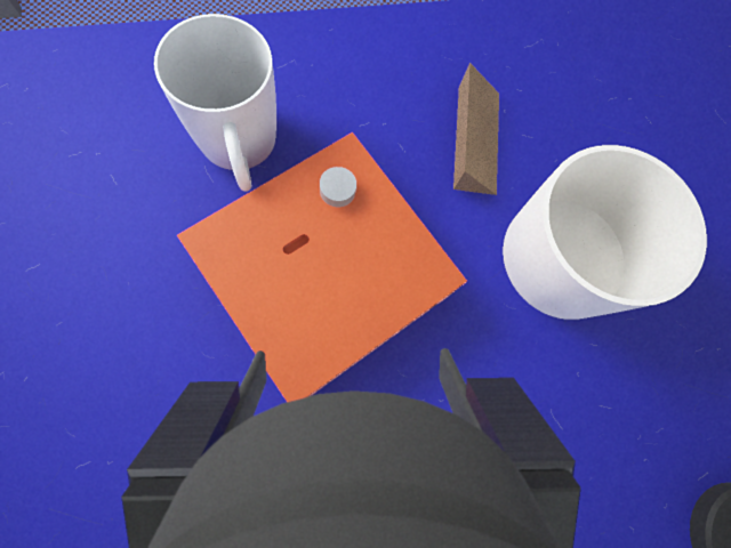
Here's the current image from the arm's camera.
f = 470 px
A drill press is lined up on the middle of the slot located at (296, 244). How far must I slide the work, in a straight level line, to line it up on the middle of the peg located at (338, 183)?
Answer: 5.9 cm
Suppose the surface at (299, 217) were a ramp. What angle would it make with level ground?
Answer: 0 degrees
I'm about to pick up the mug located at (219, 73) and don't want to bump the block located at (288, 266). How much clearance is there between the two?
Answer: 0.5 cm
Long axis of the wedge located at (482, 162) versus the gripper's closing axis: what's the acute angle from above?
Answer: 83 degrees
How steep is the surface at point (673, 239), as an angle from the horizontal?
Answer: 87 degrees
